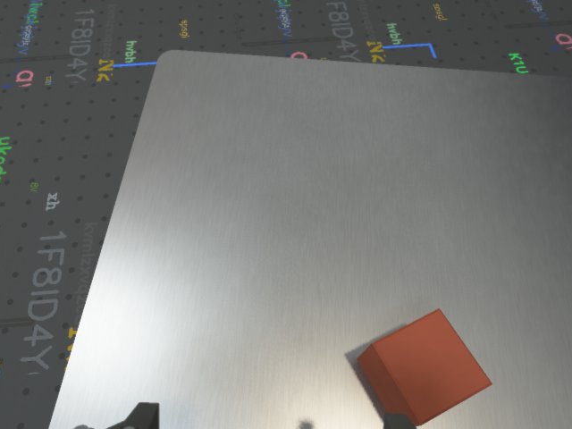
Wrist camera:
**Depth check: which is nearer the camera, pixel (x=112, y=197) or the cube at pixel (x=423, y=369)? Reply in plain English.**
Of the cube at pixel (x=423, y=369) and pixel (x=112, y=197), the one nearer the lens is the cube at pixel (x=423, y=369).

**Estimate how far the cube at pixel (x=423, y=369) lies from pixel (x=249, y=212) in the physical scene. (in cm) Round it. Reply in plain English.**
Pixel (x=249, y=212) and the cube at pixel (x=423, y=369) are 16 cm apart.

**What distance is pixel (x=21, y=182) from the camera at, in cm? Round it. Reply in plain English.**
From where the picture was taken, pixel (x=21, y=182) is about 33 cm away.

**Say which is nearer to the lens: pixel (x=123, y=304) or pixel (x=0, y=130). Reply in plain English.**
From the camera's viewpoint, the closer of pixel (x=123, y=304) and pixel (x=0, y=130) is pixel (x=123, y=304).

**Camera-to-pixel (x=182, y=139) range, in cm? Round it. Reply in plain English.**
The depth of pixel (x=182, y=139) is 36 cm.

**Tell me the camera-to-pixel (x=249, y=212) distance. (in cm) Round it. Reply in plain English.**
From the viewpoint of this photo, pixel (x=249, y=212) is 33 cm away.

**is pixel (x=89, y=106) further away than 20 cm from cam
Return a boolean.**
true

